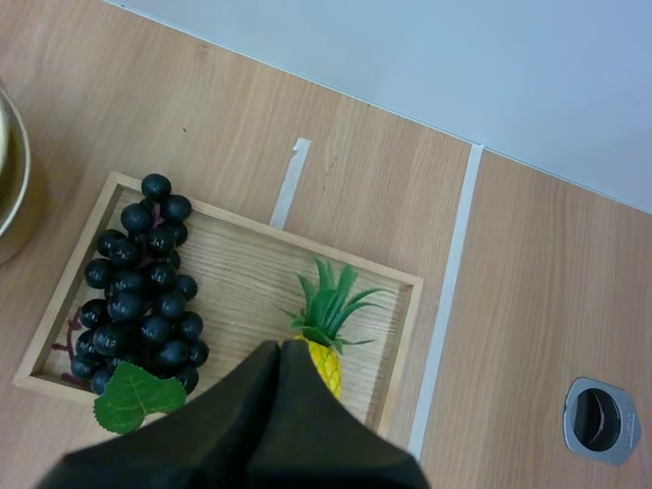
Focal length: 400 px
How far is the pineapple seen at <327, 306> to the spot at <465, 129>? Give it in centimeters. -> Around 22.9 cm, point to point.
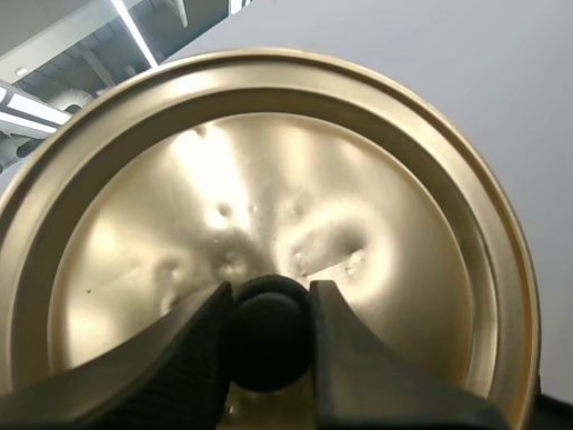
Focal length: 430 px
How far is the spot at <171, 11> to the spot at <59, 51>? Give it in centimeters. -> Around 62.0 cm, point to point.
